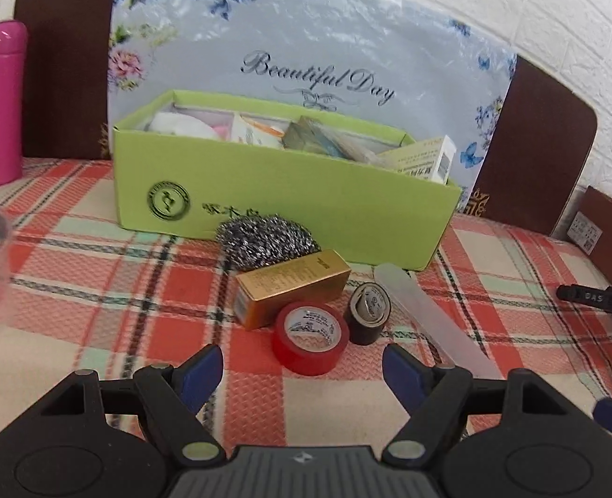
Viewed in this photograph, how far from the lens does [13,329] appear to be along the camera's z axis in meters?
0.162

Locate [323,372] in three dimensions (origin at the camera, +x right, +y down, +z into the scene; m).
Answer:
(0.011, 0.075, 0.204)

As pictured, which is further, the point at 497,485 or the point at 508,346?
the point at 508,346

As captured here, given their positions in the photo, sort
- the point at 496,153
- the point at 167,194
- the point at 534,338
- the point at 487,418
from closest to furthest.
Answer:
the point at 487,418
the point at 167,194
the point at 534,338
the point at 496,153

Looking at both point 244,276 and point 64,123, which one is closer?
point 244,276

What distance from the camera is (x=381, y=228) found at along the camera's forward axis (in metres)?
0.279

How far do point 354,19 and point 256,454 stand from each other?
391 mm

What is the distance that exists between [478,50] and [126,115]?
42.8 cm

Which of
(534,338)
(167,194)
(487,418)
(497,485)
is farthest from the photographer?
(534,338)

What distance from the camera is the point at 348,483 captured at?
0.051 m

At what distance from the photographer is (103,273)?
22.5 cm

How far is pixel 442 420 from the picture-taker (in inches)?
2.67

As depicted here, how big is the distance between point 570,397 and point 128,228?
16.18 inches

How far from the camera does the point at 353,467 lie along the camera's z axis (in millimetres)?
55

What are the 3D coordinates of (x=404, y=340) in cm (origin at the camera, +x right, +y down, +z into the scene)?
(7.1, 6.6, 23.9)

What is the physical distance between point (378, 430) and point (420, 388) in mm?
99

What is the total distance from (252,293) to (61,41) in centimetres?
38.8

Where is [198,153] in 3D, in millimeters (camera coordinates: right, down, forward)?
(-76, -68, 233)

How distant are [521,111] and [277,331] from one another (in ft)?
1.415

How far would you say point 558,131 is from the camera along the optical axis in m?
0.399

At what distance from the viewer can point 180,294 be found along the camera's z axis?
0.229m

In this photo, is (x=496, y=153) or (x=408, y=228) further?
(x=496, y=153)

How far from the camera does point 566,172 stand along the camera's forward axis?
0.438 metres
